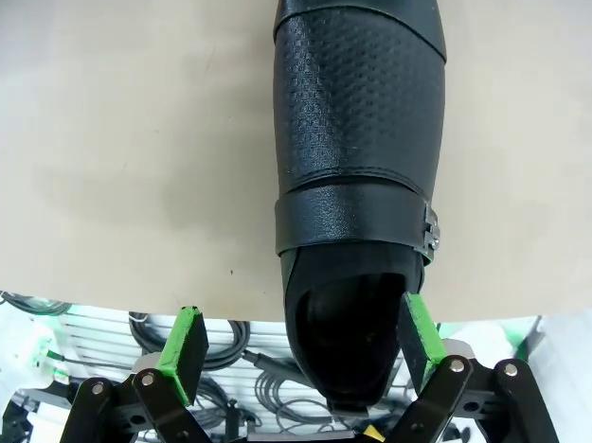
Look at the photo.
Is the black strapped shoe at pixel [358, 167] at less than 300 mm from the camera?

yes

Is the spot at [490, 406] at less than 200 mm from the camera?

yes

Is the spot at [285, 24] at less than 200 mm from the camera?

yes

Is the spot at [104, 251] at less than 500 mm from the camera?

yes

